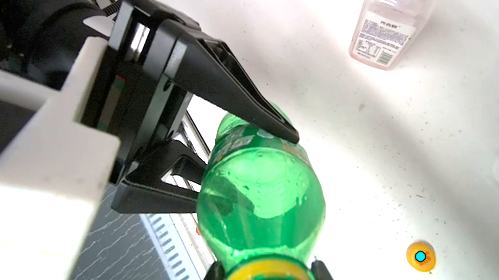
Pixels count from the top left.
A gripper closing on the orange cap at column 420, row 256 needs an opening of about 3.3 cm.
